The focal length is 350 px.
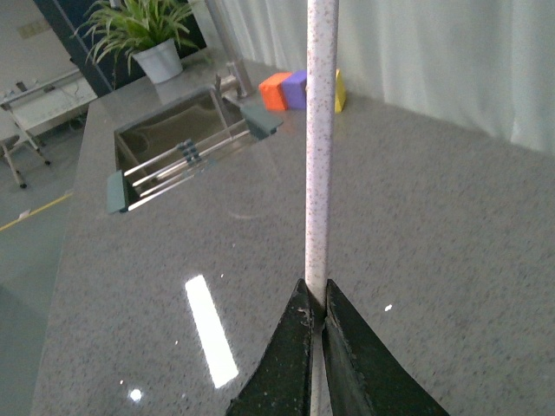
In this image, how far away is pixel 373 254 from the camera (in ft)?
1.229

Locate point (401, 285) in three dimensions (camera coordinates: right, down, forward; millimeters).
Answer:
(120, 71, 333)

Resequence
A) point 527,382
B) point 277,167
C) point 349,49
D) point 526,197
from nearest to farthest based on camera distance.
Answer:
point 527,382 < point 526,197 < point 277,167 < point 349,49

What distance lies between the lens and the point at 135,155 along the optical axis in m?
1.078

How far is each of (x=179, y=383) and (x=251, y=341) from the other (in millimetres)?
78

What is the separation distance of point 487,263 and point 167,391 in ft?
1.070

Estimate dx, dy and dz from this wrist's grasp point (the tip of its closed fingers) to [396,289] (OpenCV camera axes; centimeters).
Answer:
(10.7, 5.2, 23.1)

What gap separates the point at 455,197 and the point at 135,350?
403 mm

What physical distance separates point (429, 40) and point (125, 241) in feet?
1.823

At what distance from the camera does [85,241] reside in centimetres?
61.8

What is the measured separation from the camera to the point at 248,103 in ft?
2.936

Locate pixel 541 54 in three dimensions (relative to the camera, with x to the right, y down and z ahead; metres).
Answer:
(0.278, -0.167, 0.361)

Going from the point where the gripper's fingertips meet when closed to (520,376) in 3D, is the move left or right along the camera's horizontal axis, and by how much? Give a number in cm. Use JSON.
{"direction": "right", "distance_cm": 16.5}

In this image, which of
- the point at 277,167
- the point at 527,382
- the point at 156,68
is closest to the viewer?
the point at 527,382

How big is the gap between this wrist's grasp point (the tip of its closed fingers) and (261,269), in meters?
0.319

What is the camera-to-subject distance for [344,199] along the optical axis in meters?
0.464

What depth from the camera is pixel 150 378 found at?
1.134 feet

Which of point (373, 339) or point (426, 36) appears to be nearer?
point (373, 339)

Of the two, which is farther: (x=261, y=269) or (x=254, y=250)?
(x=254, y=250)

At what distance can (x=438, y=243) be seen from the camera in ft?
1.170

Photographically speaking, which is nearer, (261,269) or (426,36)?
(261,269)

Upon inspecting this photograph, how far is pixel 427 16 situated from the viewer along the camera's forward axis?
46.2 cm

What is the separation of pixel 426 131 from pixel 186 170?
51.0cm

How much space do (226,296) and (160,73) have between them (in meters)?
1.340

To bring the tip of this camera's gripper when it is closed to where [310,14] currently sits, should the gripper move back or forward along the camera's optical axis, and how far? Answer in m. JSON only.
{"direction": "back", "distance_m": 0.027}

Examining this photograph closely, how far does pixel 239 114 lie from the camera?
2.926 feet

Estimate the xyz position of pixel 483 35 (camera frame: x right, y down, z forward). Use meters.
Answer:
(0.244, -0.211, 0.406)
